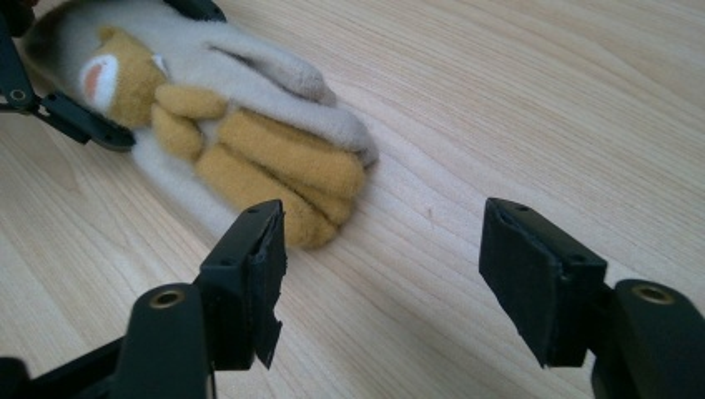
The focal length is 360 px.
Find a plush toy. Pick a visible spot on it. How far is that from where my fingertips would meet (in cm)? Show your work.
Where the fingertips would meet: pixel (380, 220), depth ~ 11.2 cm
Plush toy: pixel (245, 135), depth ~ 15.5 cm
Ahead = object depth - fingertip depth = 15.5 - 11.2 = 4.3 cm
Right of the fingertips ~ -5.5 cm
Down from the fingertips ~ -3.4 cm
Total distance = sqrt(ahead**2 + right**2 + down**2) = sqrt(4.3**2 + (-5.5)**2 + (-3.4)**2) = 7.8 cm
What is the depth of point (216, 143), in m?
0.162
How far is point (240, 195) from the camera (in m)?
0.153
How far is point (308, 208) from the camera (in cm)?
15.3
